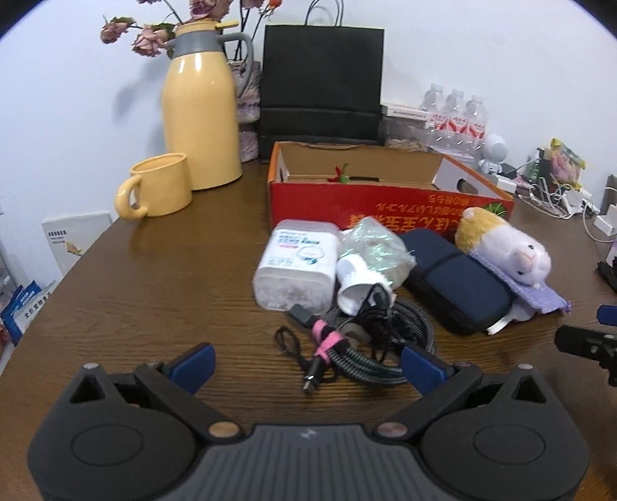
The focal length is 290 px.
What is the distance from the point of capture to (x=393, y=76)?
0.56m

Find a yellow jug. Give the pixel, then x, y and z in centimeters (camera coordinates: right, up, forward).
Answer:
[201, 112], at (-17.6, 26.9, 38.4)

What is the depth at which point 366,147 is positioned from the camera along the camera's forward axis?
46.9 cm

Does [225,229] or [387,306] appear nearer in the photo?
[387,306]

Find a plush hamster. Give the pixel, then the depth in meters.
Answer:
(505,247), 0.229 meters

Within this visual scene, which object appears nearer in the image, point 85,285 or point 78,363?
point 78,363

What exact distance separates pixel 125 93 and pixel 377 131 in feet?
2.24

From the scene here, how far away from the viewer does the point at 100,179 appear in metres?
0.69

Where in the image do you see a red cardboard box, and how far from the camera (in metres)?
(390, 208), 0.309 metres

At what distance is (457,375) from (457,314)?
143 millimetres

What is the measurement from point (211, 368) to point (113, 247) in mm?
297

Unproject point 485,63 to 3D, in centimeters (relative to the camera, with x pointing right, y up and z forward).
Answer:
(47.4, 57.9, 49.4)

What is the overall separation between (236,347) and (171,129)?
397 millimetres

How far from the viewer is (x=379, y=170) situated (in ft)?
1.64

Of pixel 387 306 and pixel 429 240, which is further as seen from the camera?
pixel 429 240

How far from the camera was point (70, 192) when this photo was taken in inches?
27.72

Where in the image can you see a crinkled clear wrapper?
(376,251)

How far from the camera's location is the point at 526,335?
0.707ft

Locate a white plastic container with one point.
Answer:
[297, 270]

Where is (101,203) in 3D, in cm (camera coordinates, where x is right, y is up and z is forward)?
(-69.1, 24.9, 74.2)

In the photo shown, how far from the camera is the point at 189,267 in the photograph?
0.944 ft

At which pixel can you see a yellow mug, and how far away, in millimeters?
(158, 193), 364 millimeters

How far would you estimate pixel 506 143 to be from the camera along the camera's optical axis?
58.4 centimetres
